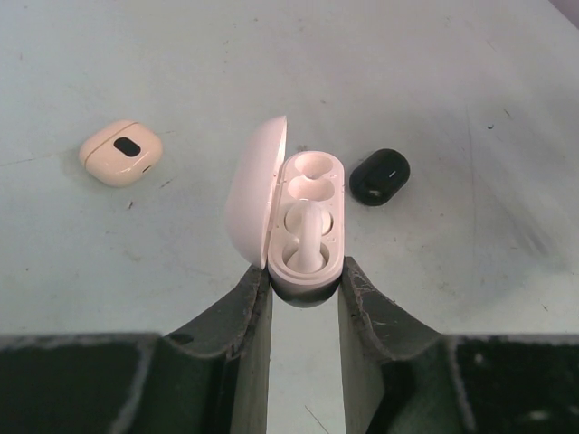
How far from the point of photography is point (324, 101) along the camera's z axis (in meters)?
0.394

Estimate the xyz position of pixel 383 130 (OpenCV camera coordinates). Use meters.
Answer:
(0.096, -0.088, 0.391)

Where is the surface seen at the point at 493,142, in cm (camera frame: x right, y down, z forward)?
(23.0, -8.4, 42.2)

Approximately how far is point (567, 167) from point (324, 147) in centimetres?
30.0

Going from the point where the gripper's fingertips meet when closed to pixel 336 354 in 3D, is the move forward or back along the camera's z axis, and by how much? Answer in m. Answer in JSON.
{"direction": "forward", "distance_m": 0.117}

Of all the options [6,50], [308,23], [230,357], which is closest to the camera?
[230,357]

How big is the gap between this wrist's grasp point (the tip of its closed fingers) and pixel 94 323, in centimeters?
16.7

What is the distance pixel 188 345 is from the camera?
69mm

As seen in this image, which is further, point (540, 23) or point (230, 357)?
point (540, 23)

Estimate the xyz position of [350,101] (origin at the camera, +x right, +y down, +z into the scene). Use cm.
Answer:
(6.4, -12.0, 40.3)

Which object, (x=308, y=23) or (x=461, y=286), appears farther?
(x=308, y=23)

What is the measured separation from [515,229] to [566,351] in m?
0.383

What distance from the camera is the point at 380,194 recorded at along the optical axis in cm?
32.4

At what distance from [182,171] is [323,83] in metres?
0.185

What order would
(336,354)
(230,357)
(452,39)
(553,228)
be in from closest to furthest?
(230,357) → (336,354) → (553,228) → (452,39)

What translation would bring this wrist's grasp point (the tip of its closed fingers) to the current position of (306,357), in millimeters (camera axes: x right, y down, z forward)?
(4, 77, 112)

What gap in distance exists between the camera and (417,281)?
12.18 inches

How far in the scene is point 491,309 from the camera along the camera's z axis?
31.0cm

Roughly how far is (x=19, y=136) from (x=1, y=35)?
4.54 inches

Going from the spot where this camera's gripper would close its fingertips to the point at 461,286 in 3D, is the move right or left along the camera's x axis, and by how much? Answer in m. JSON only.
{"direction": "right", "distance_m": 0.137}

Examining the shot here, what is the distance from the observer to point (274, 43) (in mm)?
424

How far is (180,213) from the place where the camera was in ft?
0.971

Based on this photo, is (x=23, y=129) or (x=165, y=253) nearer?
(x=165, y=253)

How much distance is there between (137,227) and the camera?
0.931 ft

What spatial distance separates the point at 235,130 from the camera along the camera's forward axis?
13.74 inches

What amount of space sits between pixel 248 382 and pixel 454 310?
268 millimetres

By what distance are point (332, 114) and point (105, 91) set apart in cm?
20.5
